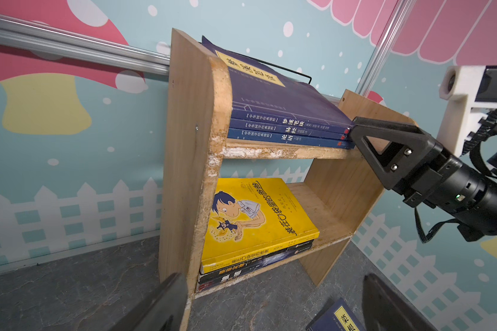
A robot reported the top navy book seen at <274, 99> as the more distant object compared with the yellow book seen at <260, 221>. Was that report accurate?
No.
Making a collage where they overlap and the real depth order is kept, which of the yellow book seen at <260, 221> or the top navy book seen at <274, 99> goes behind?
The yellow book.
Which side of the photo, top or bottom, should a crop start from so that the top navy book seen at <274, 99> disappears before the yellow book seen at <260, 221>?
Top.
